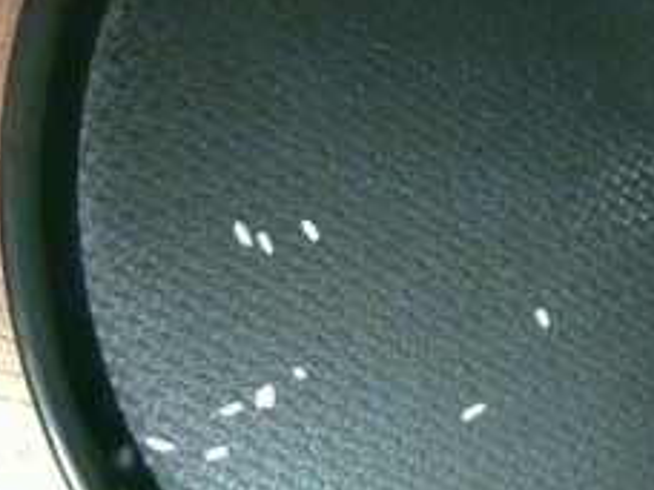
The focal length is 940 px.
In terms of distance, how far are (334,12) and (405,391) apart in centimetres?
10.9

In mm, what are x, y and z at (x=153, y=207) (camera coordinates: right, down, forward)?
(-44, -10, 253)

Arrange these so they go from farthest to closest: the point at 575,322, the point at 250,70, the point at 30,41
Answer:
the point at 575,322, the point at 250,70, the point at 30,41

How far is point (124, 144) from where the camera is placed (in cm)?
25.1

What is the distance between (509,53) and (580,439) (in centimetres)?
11.9

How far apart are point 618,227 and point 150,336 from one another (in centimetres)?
14.0

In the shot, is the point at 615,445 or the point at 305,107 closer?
the point at 305,107

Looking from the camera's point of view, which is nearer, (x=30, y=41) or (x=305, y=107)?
(x=30, y=41)

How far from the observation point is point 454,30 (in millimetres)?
267

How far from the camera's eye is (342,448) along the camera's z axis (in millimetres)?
265

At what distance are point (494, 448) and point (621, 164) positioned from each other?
0.310ft

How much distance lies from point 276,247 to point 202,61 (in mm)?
54

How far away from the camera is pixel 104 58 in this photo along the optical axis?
24.9cm

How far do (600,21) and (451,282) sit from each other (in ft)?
0.30

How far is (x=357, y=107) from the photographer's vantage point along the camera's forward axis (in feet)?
0.86

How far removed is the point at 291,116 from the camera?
0.26m

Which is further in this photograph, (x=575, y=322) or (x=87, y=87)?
(x=575, y=322)

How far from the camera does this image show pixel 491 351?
273 mm

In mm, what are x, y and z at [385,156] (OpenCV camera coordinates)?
(17, -25, 264)

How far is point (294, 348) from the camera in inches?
10.29

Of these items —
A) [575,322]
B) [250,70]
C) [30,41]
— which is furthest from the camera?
[575,322]

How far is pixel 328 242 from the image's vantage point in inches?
10.32

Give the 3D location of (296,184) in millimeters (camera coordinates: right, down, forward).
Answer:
(-7, -17, 260)
